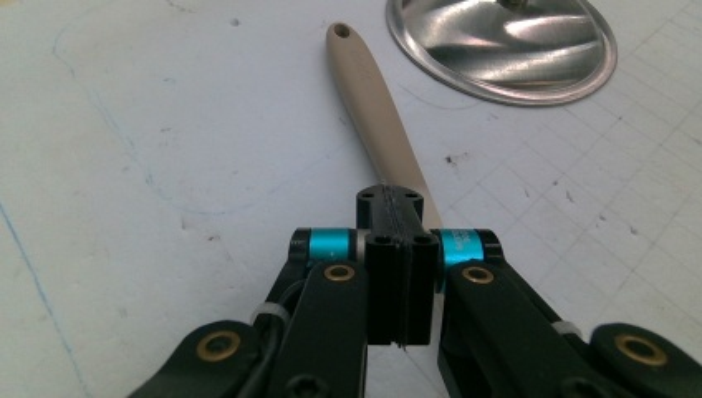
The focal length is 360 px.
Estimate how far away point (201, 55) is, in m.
0.203
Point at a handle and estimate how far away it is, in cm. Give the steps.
Location: (361, 87)
Endpoints: (361, 137), (399, 120)
Size in the image = sqrt((399 - 361)**2 + (137 - 120)**2) = 42 px
Actual size ~ 2.0 cm
Depth = focal length * actual size / size in the image = 360 * 2.0 / 42 = 17.1 cm
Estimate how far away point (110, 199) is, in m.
0.154
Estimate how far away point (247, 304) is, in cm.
13.6
